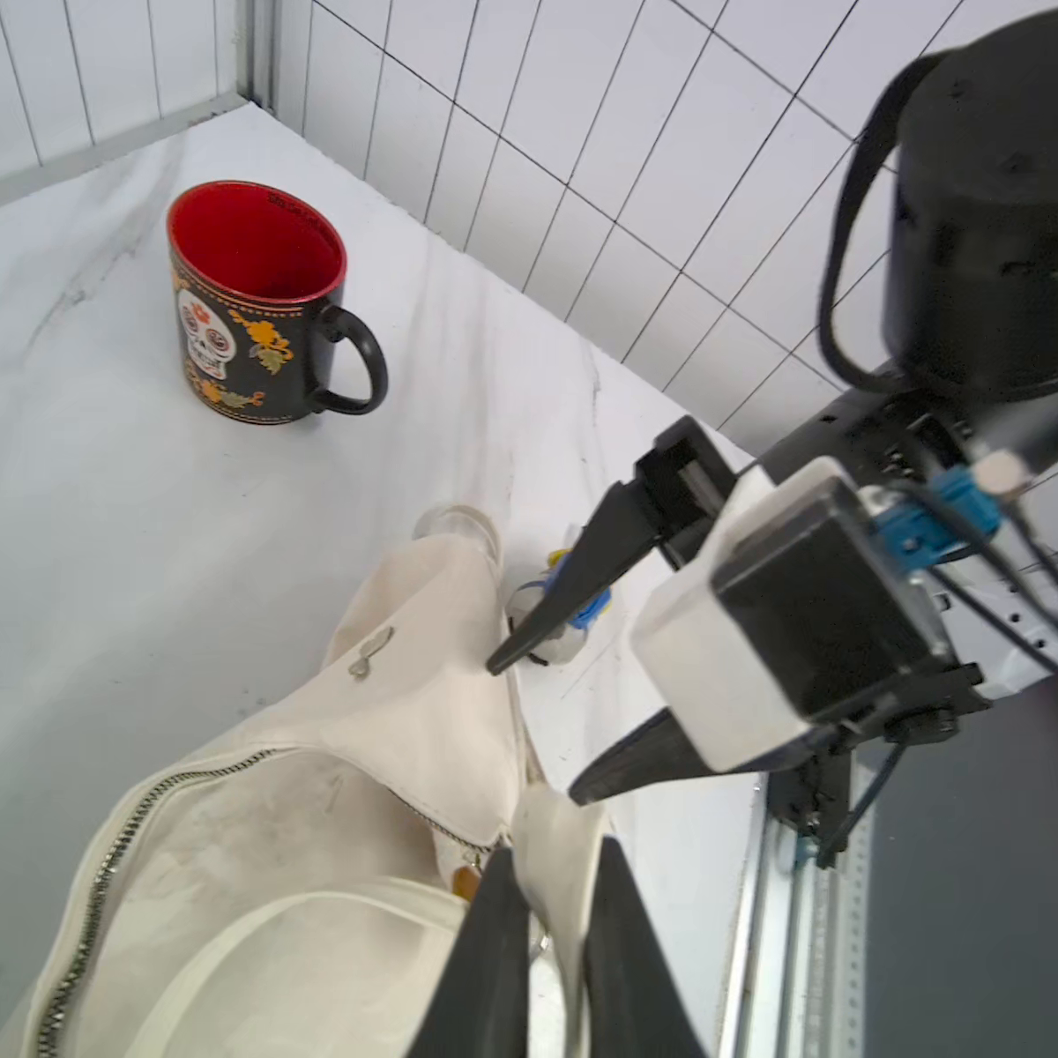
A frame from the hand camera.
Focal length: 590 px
The true width of the mug is 9.7 centimetres.
The mug has a depth from the camera of 40.4 centimetres.
